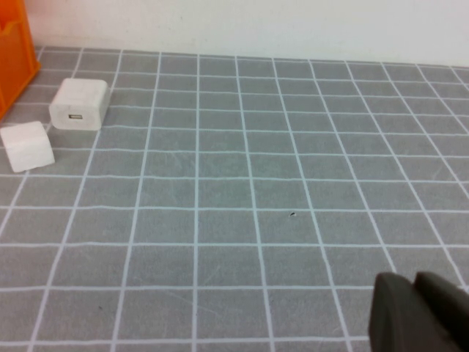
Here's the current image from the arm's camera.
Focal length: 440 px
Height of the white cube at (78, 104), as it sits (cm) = 2.7
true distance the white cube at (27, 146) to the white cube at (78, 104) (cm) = 6.7
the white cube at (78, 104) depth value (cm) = 41.0
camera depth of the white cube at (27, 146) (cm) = 36.6
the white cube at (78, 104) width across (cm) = 5.3
